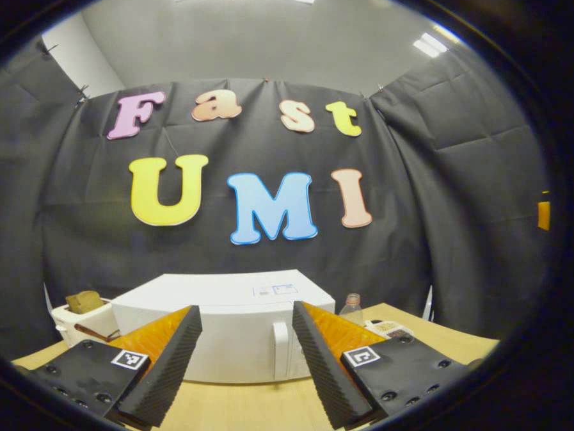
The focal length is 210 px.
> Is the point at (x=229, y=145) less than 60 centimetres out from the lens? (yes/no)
No.
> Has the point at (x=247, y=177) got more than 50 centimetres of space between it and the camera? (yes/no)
Yes.
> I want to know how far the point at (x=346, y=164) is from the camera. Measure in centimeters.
101.5 centimetres.
